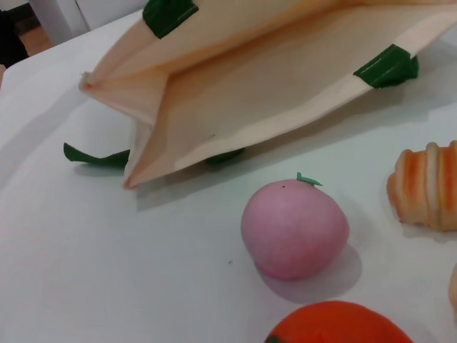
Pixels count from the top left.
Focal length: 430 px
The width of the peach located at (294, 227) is 6.3 centimetres.
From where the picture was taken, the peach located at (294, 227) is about 25.4 centimetres away.
